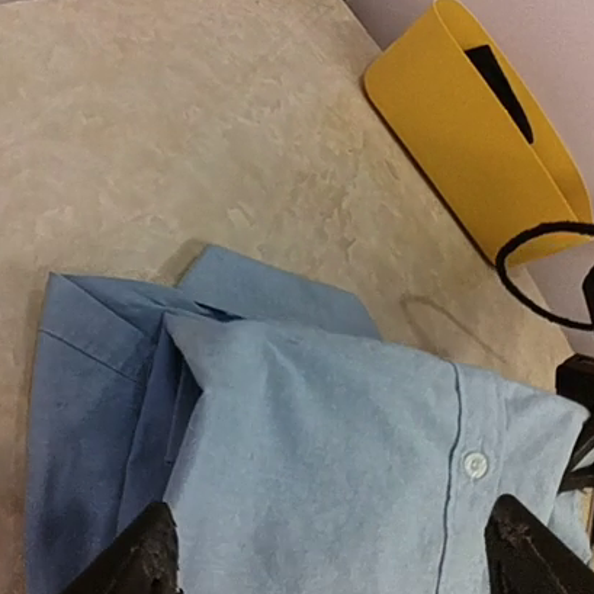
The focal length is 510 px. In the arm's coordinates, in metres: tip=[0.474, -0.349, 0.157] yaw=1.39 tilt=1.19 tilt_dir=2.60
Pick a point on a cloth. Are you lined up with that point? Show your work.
Cloth: at (129, 353)
Where the gripper would land if lowered straight down: (105, 538)
Error right in the image: about -0.003 m
Error up in the image: about 0.085 m
Image right, in the arm's axes = (cos(yaw), sin(yaw)) = (cos(1.39), sin(1.39)) = (0.180, 0.984)
Image up, in the arm's axes = (-sin(yaw), cos(yaw)) = (-0.984, 0.180)
Move = error right * image right + error up * image up = -0.003 * (0.180, 0.984) + 0.085 * (-0.984, 0.180) = (-0.084, 0.012) m
Goal = tip + move = (0.474, -0.349) + (-0.084, 0.012) = (0.390, -0.337) m
Length of the move = sqrt((-0.084)^2 + 0.012^2) = 0.085 m
Lined up (within 0.02 m)? 0.085 >= 0.02, so no
